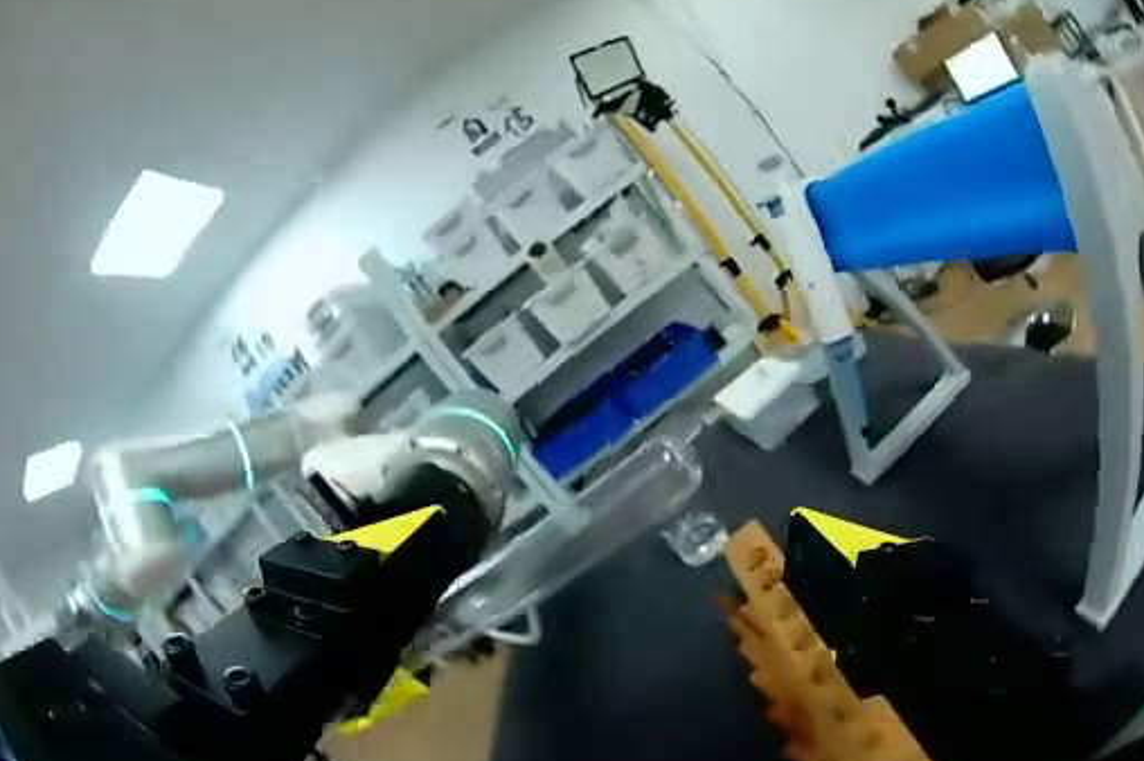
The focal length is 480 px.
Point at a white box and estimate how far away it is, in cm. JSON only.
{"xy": [573, 305], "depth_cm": 182.4}
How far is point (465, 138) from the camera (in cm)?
230.2
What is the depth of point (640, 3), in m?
2.287
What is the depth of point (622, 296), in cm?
193.5
